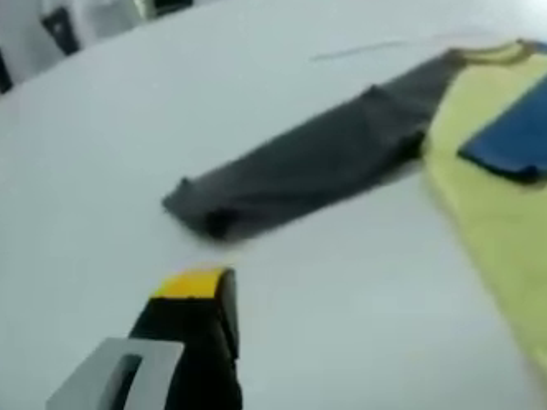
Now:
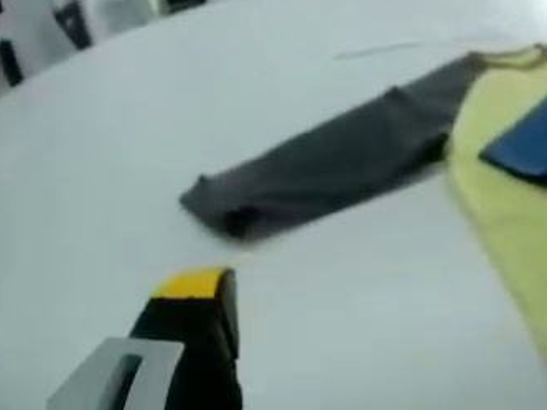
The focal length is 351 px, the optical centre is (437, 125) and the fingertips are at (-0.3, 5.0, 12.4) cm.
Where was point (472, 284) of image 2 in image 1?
[450, 282]
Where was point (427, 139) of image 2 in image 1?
[404, 137]
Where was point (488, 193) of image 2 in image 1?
[467, 190]
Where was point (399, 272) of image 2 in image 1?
[377, 271]
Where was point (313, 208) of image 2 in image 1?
[292, 208]
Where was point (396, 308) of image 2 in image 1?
[375, 307]
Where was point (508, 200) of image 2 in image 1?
[487, 196]
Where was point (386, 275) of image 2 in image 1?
[364, 274]
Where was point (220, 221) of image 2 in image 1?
[202, 223]
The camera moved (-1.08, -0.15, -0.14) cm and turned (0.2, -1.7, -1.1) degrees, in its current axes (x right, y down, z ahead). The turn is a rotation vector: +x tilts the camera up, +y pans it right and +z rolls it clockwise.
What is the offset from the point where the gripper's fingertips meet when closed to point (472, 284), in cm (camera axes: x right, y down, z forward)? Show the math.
In image 1: (450, 282)
Lens distortion: too large to triangulate
Depth by eye ≈ 22.2 cm
Right of the camera ≈ 2.3 cm
Down from the camera ≈ 10.9 cm
Offset = (right, down, depth) - fingertips = (2.3, 10.9, 22.2) - (-0.3, 5.0, 12.4) = (2.6, 5.9, 9.8) cm
Would the fingertips close on that exact spot? no
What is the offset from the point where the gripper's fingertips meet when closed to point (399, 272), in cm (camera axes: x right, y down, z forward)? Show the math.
In image 1: (377, 271)
Lens distortion: too large to triangulate
Depth by eye ≈ 23.1 cm
Right of the camera ≈ -2.7 cm
Down from the camera ≈ 10.4 cm
Offset = (right, down, depth) - fingertips = (-2.7, 10.4, 23.1) - (-0.3, 5.0, 12.4) = (-2.4, 5.4, 10.7) cm
Would the fingertips close on that exact spot? no
